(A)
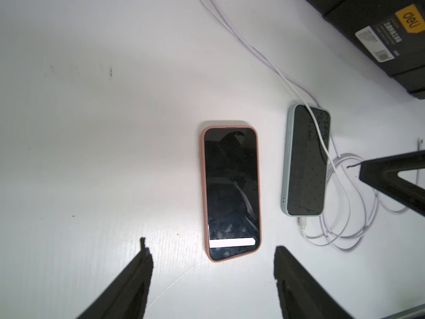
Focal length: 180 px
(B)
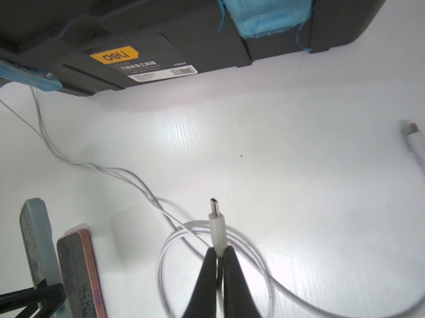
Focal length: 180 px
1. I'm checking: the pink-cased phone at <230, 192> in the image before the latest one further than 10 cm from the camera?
yes
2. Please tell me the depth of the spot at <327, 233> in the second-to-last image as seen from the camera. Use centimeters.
26.9 cm
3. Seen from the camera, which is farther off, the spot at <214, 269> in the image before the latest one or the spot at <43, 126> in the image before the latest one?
the spot at <214, 269> in the image before the latest one
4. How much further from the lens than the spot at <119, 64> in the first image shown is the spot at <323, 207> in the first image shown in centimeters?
7.9 cm
